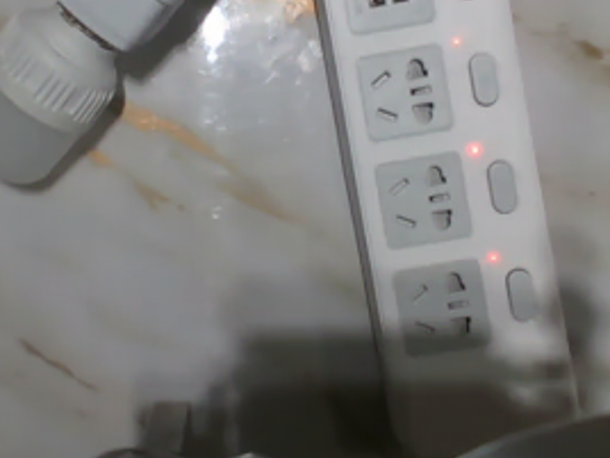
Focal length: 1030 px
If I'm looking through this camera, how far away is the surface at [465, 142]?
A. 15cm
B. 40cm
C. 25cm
B. 40cm
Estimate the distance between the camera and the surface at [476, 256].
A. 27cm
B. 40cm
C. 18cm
B. 40cm
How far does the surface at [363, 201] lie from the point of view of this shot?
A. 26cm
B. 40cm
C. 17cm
B. 40cm
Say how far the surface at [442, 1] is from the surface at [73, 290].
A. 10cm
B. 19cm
B. 19cm
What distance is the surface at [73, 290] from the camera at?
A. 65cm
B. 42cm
B. 42cm
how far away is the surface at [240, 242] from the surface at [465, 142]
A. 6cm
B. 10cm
B. 10cm
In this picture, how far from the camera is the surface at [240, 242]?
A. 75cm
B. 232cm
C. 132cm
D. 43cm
D. 43cm
